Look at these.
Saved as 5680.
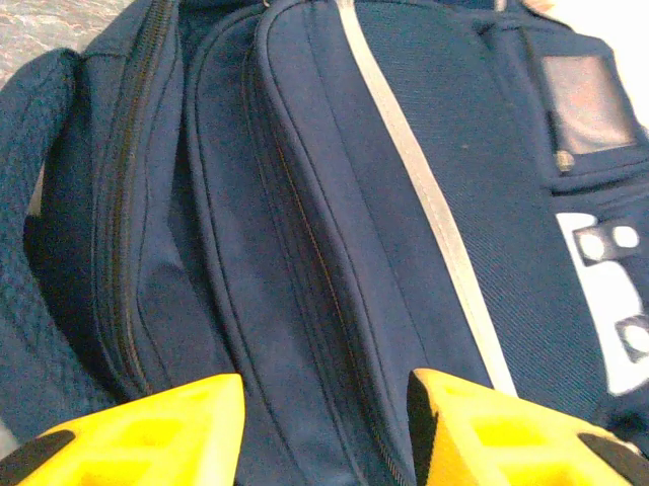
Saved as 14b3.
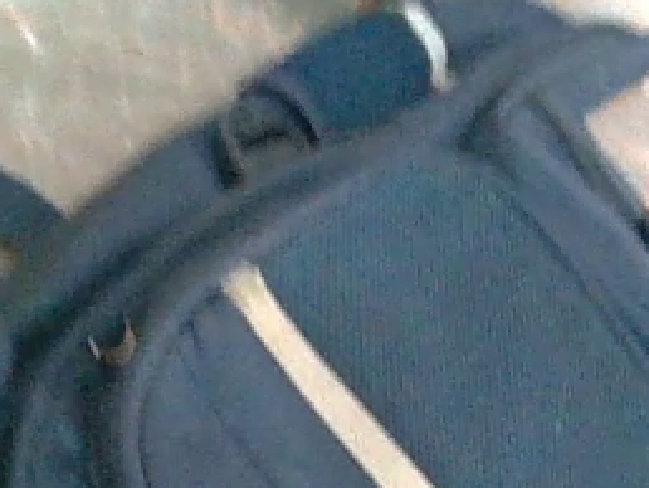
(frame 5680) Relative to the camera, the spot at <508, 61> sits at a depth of 25.0 cm.
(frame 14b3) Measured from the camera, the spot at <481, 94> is 33.5 cm away.
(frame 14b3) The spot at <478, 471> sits 24.0 cm from the camera.
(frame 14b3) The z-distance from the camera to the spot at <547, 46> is 38.1 cm.
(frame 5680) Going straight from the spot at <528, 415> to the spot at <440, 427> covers 1.6 cm.
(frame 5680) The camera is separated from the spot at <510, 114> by 22.6 cm.
